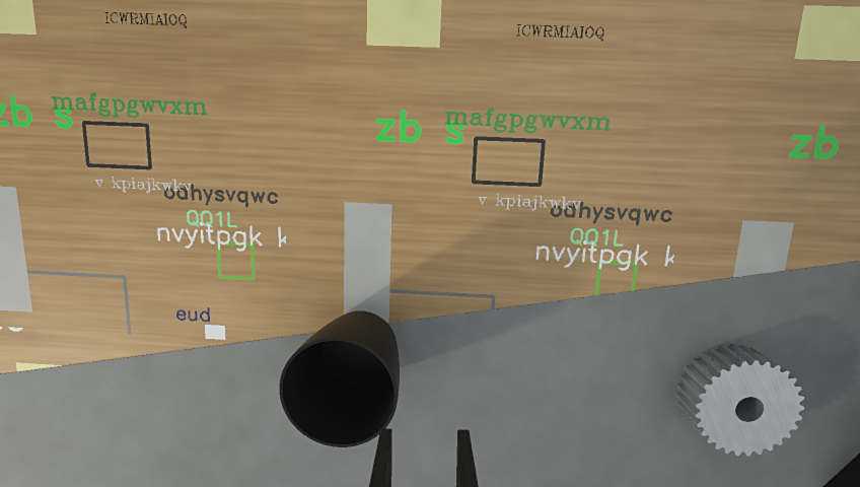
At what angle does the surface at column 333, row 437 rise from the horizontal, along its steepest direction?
about 88 degrees
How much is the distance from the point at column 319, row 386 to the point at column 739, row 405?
about 20.7 centimeters
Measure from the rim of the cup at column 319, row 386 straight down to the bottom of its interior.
about 4.2 centimeters
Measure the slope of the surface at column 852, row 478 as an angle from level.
about 90 degrees
